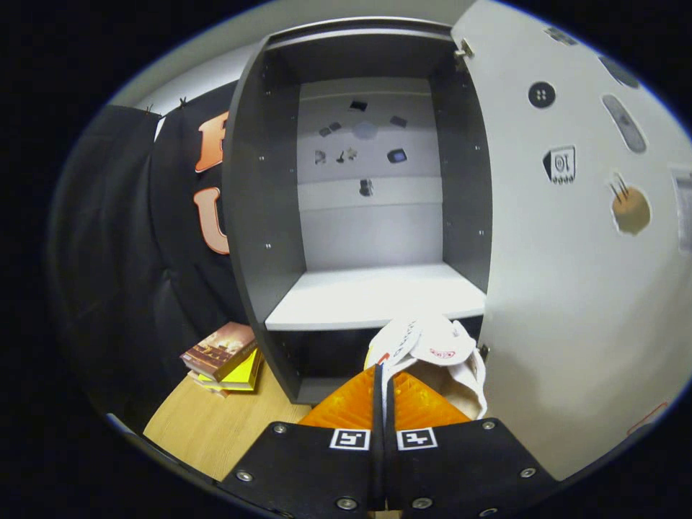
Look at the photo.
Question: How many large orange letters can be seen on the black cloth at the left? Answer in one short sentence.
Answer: There are two large orange letters on the black cloth.

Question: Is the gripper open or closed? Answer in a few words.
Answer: It looks closed.

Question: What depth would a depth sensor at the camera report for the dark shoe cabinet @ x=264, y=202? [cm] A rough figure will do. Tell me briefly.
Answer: I'd estimate 34 cm.

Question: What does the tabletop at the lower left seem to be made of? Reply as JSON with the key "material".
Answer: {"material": "wood"}

